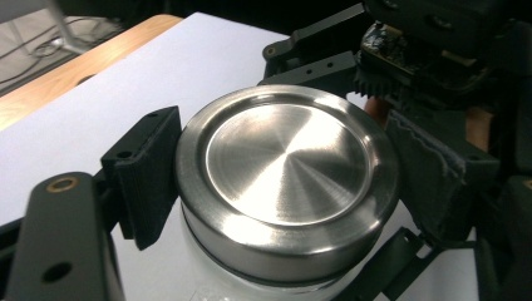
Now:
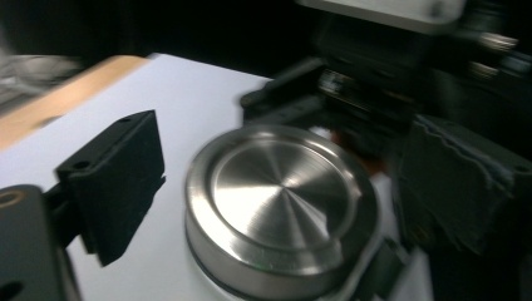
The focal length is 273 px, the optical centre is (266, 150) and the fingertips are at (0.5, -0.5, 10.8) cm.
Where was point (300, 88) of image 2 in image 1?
[335, 40]
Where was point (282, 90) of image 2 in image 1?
[313, 41]
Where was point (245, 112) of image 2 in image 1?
[268, 64]
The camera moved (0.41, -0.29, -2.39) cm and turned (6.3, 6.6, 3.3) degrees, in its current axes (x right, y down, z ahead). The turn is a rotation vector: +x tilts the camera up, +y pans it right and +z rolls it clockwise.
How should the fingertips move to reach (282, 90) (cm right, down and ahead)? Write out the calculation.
Match in image 1: (313, 41)
Lens distortion: too large to triangulate
Depth by eye ≈ 15.8 cm
Right of the camera = (x - centre x) × depth / focal length = (282 - 266) × 15.8 / 273 = 0.9 cm
Down from the camera = (y - centre y) × depth / focal length = (90 - 150) × 15.8 / 273 = -3.5 cm
Offset = (right, down, depth) - fingertips = (0.9, -3.5, 15.8) - (0.5, -0.5, 10.8) = (0.4, -3.0, 5.0) cm
Between the fingers? no
